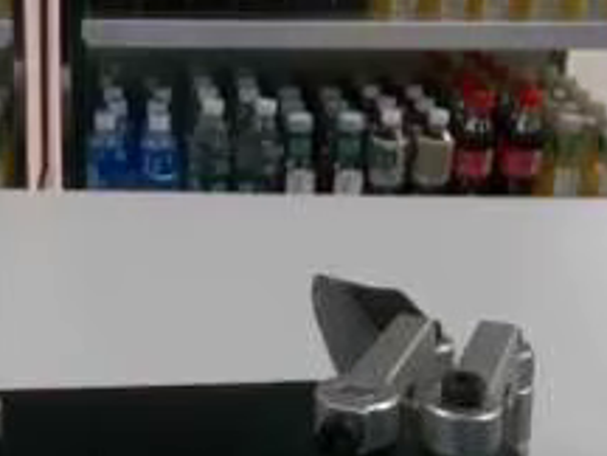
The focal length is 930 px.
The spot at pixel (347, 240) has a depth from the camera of 53.8 centimetres.
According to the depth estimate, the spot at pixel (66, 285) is 45.6 centimetres from the camera.
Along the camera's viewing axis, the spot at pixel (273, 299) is 46.8 centimetres out.
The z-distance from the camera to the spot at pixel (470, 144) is 148.7 centimetres.
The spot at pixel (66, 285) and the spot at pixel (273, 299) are 10.3 centimetres apart.
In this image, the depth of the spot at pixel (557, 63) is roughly 175.4 centimetres.
